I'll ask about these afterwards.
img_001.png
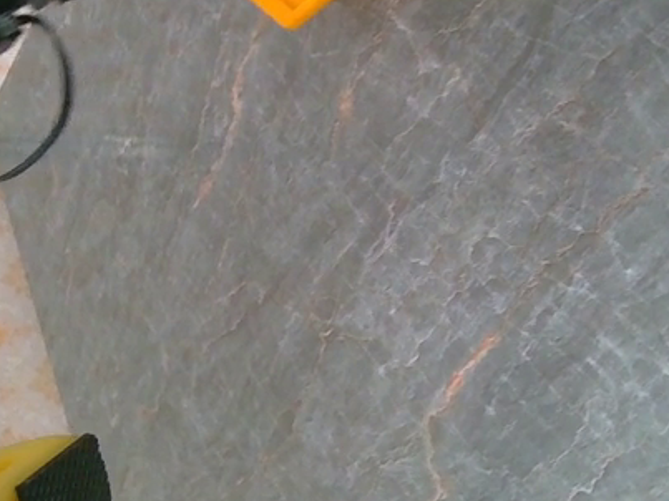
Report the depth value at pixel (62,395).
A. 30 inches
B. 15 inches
A
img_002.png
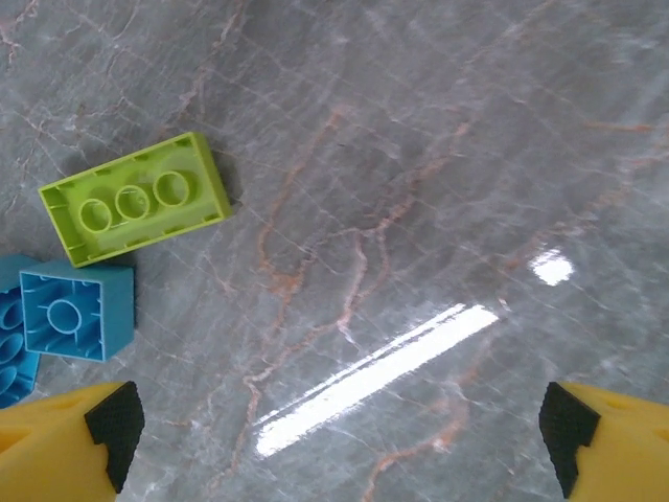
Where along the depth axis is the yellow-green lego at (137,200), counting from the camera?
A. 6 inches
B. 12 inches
A
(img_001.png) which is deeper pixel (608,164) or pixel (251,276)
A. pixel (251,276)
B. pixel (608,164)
A
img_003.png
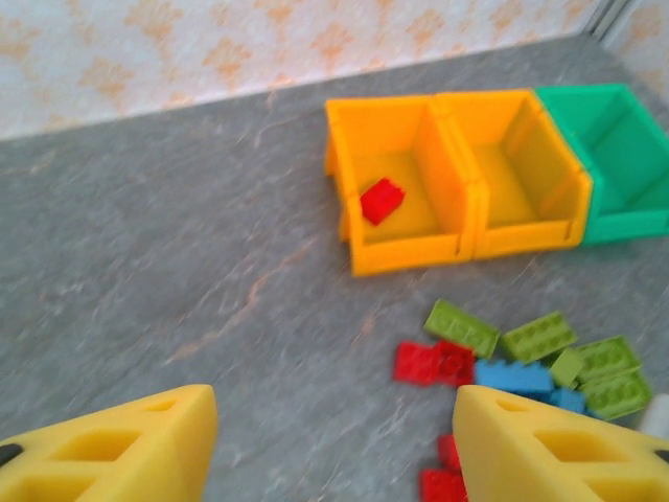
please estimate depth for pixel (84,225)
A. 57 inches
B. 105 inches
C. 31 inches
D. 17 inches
D
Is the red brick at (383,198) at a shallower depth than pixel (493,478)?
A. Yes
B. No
B
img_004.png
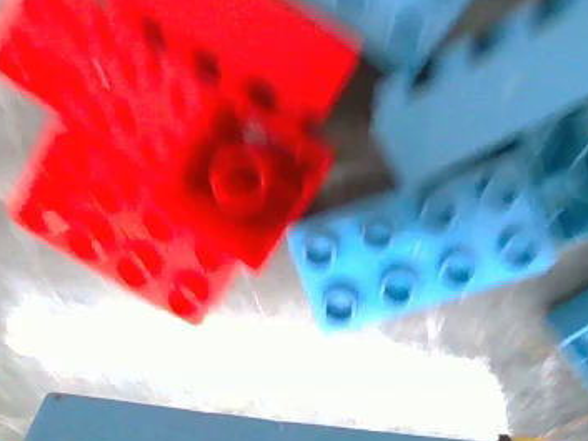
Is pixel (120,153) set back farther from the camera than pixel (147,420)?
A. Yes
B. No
A
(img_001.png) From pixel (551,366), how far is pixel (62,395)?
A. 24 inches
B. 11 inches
A
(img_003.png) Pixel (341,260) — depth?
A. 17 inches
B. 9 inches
A
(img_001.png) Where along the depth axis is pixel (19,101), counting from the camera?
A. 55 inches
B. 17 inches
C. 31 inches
C
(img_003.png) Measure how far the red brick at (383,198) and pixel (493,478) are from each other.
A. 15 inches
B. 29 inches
A
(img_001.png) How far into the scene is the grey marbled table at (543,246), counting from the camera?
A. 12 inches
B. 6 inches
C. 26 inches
A
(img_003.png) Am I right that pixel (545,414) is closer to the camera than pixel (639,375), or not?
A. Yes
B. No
A
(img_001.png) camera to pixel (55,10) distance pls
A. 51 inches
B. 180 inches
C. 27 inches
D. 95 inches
C
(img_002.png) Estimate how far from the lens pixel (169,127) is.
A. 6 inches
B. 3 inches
A
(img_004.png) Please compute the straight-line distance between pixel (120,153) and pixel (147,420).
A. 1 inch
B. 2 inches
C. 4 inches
C
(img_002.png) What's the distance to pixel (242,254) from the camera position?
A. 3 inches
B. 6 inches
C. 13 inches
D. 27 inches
B
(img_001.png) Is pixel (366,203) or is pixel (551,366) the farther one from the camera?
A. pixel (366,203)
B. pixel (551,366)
A
